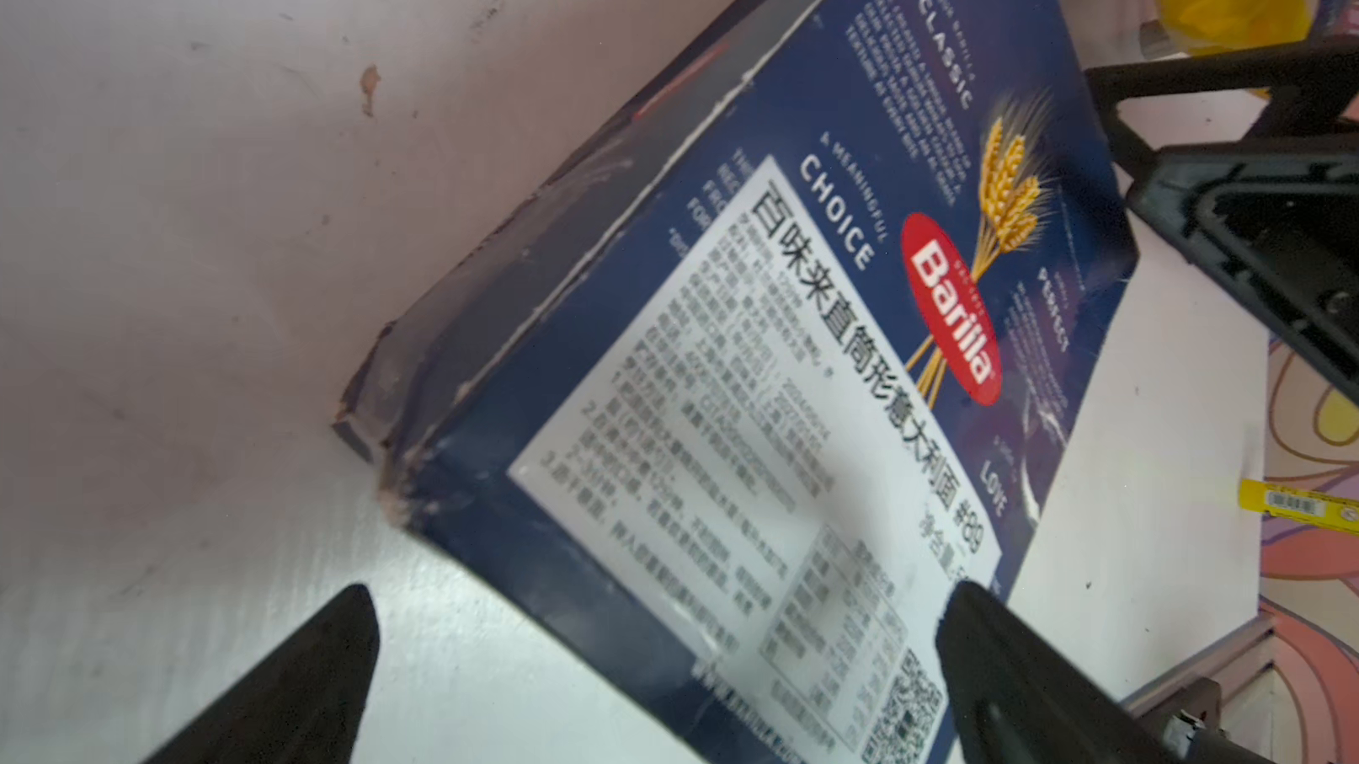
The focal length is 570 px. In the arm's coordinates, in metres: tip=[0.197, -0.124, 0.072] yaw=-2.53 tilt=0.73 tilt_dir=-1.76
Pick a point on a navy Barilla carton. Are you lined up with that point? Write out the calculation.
Navy Barilla carton: pixel (719, 411)
Where the gripper would land if lowered straight down: (650, 625)
Gap right in the image ≈ 0.009 m
Gap up in the image ≈ 0.033 m
Image right, in the arm's axes = (cos(yaw), sin(yaw)) = (cos(-2.53), sin(-2.53)) = (-0.819, -0.574)
Image up, in the arm's axes = (-sin(yaw), cos(yaw)) = (0.574, -0.819)
Move = gap right * image right + gap up * image up = 0.009 * (-0.819, -0.574) + 0.033 * (0.574, -0.819) = (0.012, -0.032) m
Goal = tip + move = (0.197, -0.124) + (0.012, -0.032) = (0.209, -0.156) m
Length of the move = sqrt(0.012^2 + (-0.032)^2) = 0.034 m
Lined up (within 0.02 m)? 0.034 >= 0.02, so no
